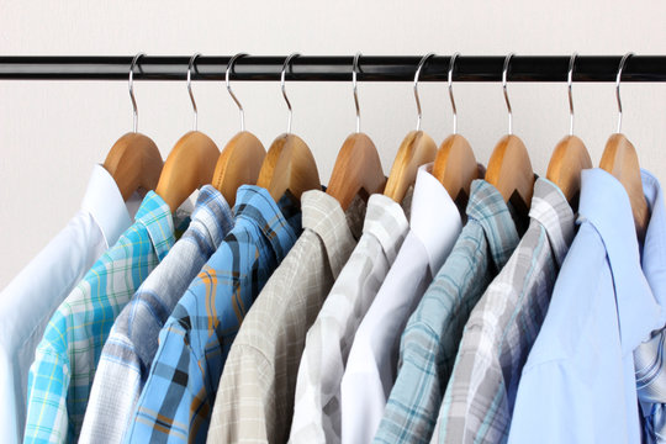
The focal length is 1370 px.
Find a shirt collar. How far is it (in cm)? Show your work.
Pixel: (620, 254)
Opposite edges: (596, 168), (643, 338)
Span in pixels = sqrt((643 - 596)^2 + (338 - 168)^2) = 176 px
Physical span: about 14.8 cm
Distance from the camera = focal length * physical span / span in pixels = 1370 * 14.8 / 176 = 115.2 cm
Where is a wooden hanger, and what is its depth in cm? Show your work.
Pixel: (627, 167)
Opposite edges: (622, 58), (641, 241)
Span in pixels = sqrt((641 - 622)^2 + (241 - 58)^2) = 184 px
Physical span: about 16.5 cm
Distance from the camera = focal length * physical span / span in pixels = 1370 * 16.5 / 184 = 122.9 cm
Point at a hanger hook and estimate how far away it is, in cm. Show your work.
Pixel: (450, 90)
Opposite edges: (452, 56), (454, 133)
Span in pixels = sqrt((454 - 452)^2 + (133 - 56)^2) = 77 px
Physical span: about 6.9 cm
Distance from the camera = focal length * physical span / span in pixels = 1370 * 6.9 / 77 = 122.8 cm
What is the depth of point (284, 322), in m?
1.143
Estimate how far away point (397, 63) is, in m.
1.235
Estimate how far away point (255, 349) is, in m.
1.090
